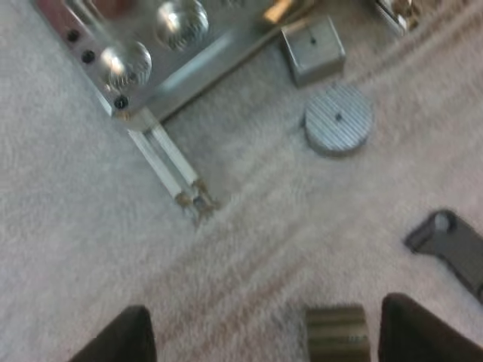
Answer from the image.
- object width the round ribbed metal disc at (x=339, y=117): 0.049 m
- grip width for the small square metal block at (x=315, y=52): 0.040 m
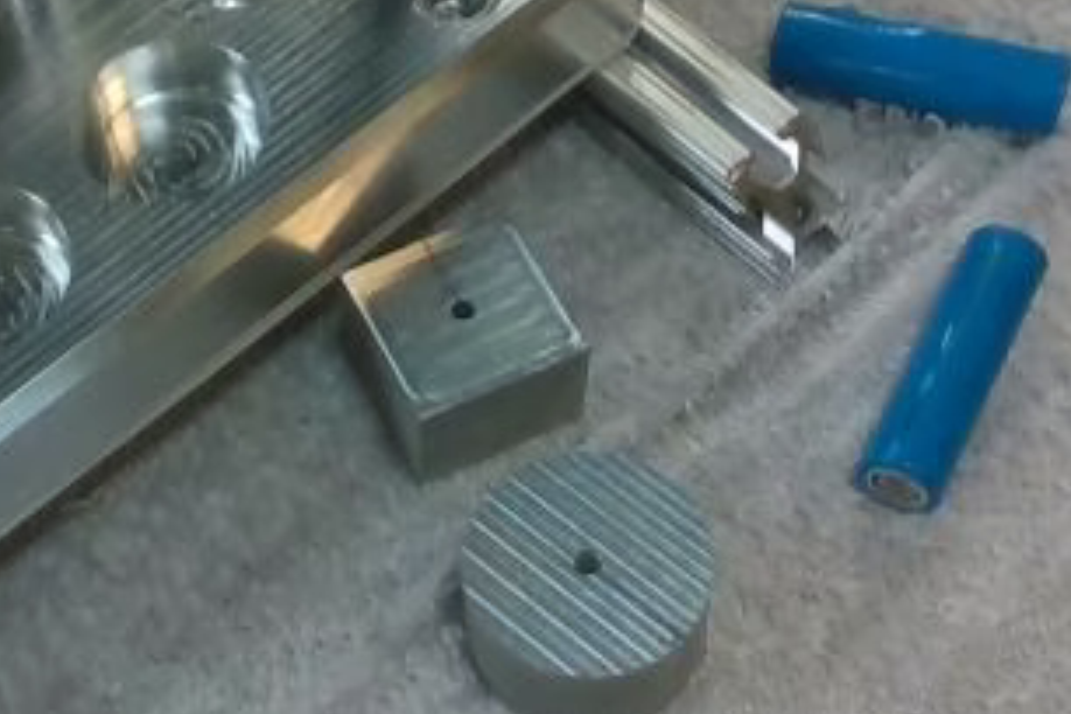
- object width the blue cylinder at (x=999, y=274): 0.018 m
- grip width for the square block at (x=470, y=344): 0.043 m
